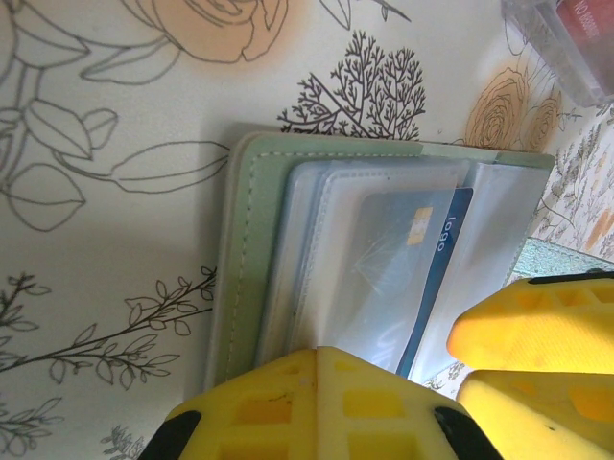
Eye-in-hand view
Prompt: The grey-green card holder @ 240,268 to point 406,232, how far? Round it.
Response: About 6 cm

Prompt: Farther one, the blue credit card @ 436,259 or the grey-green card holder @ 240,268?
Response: The blue credit card

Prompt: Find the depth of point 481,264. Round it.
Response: About 16 cm

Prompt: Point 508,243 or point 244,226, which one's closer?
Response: Point 244,226

